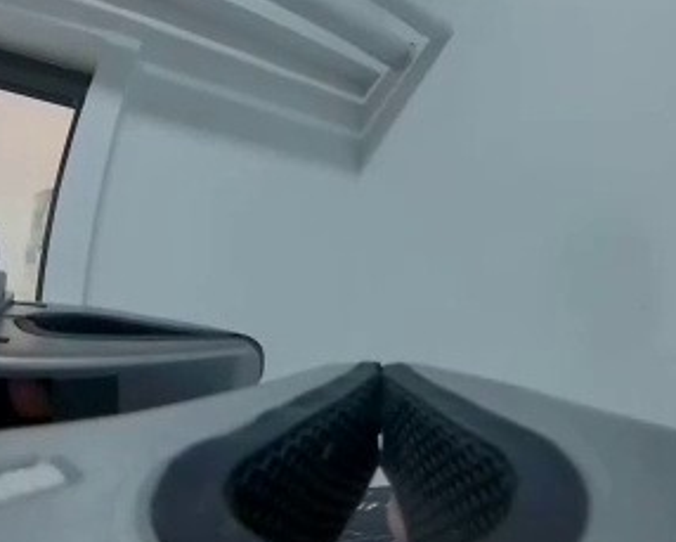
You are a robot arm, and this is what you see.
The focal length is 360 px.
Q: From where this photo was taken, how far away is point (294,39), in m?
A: About 1.27 m.
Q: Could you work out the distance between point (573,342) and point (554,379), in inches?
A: About 4 in.
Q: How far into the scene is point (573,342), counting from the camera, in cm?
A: About 76 cm.
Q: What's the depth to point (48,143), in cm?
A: About 108 cm.
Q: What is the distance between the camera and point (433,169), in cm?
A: About 117 cm.
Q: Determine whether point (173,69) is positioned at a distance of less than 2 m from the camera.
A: Yep.
